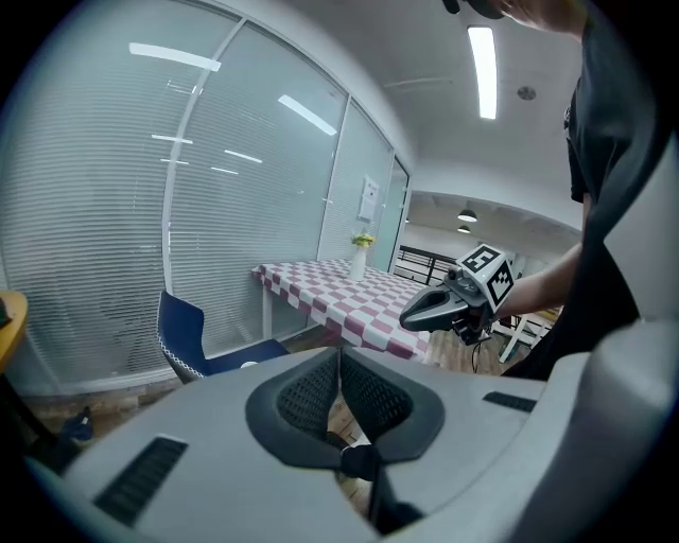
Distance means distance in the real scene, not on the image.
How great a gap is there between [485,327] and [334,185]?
1486mm

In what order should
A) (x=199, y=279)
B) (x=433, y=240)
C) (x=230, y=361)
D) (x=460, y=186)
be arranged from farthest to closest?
(x=433, y=240) > (x=460, y=186) > (x=199, y=279) > (x=230, y=361)

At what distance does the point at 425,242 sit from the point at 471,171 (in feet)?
9.169

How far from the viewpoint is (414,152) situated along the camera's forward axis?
2.504 metres

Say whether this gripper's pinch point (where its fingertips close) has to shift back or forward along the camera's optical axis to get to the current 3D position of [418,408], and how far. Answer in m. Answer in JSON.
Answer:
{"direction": "back", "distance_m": 0.067}

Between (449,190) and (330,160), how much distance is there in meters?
2.458

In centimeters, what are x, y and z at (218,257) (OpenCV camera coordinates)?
(-73.5, -6.9, 81.3)

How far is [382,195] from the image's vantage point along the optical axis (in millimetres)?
2082

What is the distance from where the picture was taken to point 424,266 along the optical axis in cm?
362.1

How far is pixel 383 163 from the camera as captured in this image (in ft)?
6.226

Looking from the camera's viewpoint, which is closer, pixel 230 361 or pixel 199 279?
pixel 230 361

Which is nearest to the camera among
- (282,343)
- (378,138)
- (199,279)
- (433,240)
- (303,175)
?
(199,279)

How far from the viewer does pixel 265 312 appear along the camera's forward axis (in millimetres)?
1091

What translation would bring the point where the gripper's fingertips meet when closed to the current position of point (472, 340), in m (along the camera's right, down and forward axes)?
(0.225, 0.076, 0.113)

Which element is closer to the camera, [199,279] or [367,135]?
[199,279]

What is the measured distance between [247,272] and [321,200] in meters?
0.835

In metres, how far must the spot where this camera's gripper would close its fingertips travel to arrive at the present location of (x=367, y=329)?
0.481

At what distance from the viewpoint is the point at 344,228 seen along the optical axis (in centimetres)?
165.3

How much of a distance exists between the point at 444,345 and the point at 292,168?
247.6 cm

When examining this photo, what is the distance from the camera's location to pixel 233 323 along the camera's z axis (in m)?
0.991

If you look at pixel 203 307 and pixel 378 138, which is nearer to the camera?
pixel 203 307

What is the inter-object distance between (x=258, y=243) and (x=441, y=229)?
206.86 inches

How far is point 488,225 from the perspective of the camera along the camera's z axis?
369.2cm

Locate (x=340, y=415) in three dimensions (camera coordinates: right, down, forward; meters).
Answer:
(-0.009, 0.947, 0.815)

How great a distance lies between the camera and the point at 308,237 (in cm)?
132.1

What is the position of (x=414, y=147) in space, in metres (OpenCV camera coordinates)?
(1.390, -2.313, 2.466)

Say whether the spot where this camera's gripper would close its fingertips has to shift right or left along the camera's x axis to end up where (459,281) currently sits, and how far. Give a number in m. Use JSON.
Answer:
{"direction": "right", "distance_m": 0.188}
